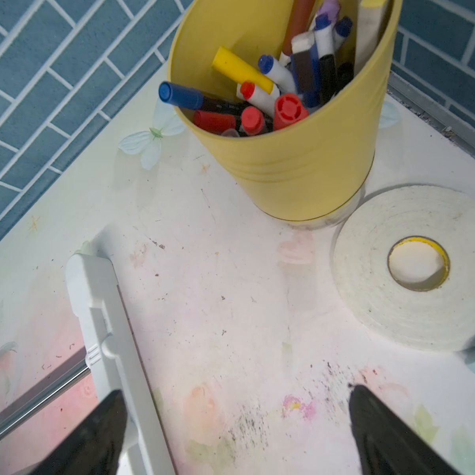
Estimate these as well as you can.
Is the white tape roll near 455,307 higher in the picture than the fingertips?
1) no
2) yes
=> 2) yes
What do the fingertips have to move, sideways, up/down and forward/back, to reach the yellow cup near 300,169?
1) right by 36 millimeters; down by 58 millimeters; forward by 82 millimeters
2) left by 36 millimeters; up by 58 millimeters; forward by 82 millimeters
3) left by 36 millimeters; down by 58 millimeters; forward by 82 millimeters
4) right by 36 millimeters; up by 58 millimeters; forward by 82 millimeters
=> 4) right by 36 millimeters; up by 58 millimeters; forward by 82 millimeters
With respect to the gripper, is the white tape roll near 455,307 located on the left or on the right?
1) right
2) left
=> 1) right
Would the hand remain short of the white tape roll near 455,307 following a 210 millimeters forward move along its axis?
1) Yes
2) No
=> 2) No
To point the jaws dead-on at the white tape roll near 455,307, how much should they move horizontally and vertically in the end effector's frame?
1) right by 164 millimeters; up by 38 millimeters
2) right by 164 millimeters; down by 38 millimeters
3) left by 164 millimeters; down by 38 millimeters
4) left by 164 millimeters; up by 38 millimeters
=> 2) right by 164 millimeters; down by 38 millimeters
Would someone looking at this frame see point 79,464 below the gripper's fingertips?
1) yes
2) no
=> 1) yes
